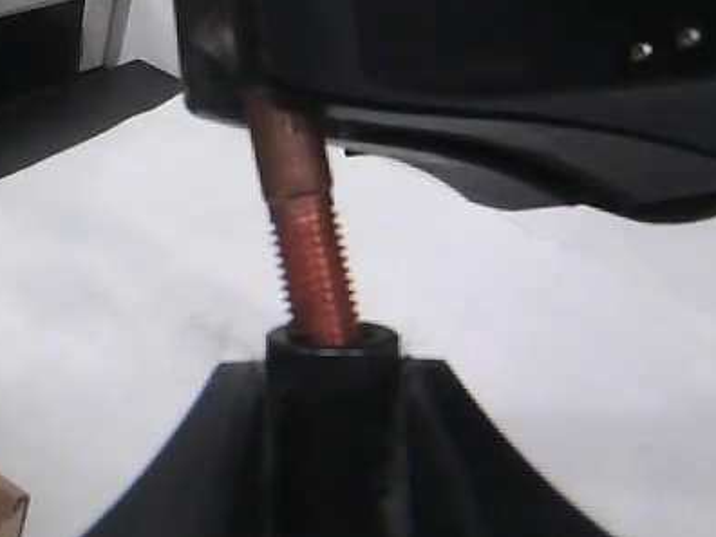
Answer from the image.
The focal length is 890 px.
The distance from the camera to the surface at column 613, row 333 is 63.4 cm.
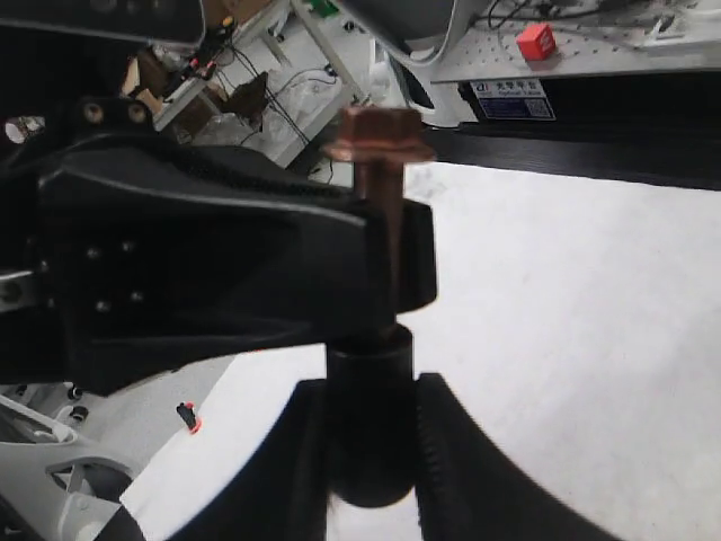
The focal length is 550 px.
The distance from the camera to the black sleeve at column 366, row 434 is 10.3 cm.
